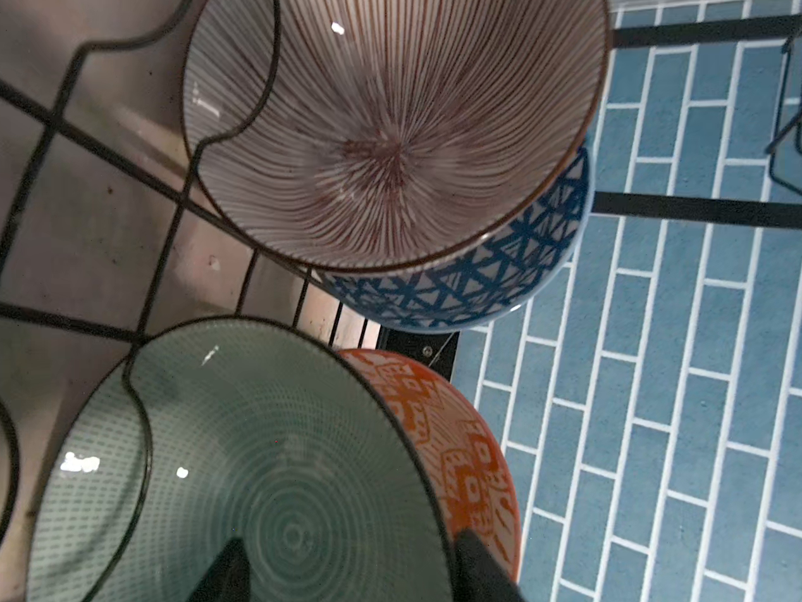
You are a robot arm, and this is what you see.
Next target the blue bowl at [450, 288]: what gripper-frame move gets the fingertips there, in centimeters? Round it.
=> 4 cm right, 2 cm up, 9 cm forward
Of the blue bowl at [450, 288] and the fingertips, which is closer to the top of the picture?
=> the blue bowl at [450, 288]
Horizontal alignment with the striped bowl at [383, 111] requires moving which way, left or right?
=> right
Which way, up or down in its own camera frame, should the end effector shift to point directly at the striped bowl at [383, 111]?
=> up
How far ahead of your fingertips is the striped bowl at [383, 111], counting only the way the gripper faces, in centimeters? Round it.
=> about 11 cm
